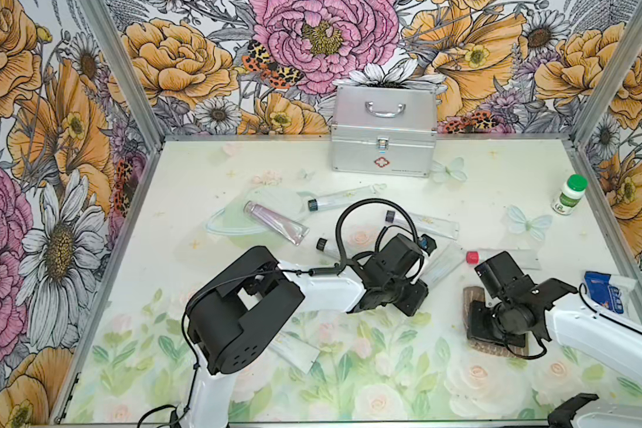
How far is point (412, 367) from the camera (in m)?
0.85
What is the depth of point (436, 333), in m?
0.89
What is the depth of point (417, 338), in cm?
88.5
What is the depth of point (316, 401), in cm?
81.2
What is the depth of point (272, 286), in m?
0.55
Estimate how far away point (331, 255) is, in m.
0.99
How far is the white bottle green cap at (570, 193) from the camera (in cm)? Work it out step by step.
Opposite edges: (558, 213), (583, 173)
Real size: about 10.8 cm
Size in pixels = sqrt((583 - 558)^2 + (213 - 173)^2) = 47 px
Focal length: about 440 px
Depth = focal length * real size / size in pixels = 440 * 10.8 / 47 = 101.1 cm
